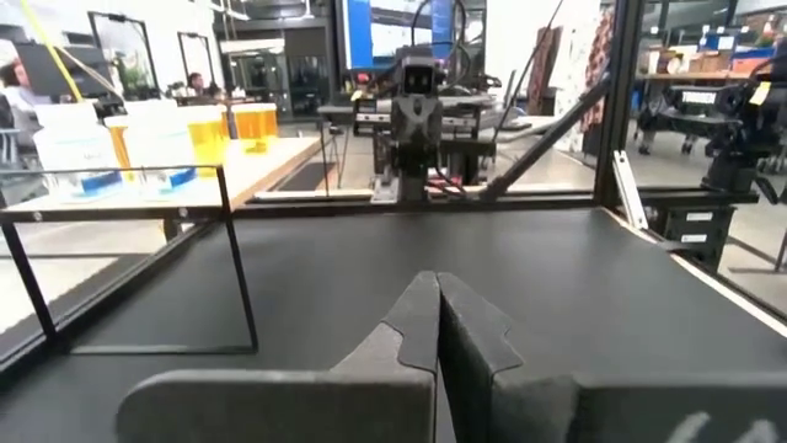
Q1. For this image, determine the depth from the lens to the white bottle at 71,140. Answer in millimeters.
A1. Looks like 343 mm.

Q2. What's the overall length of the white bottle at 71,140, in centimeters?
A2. 8.4 cm.

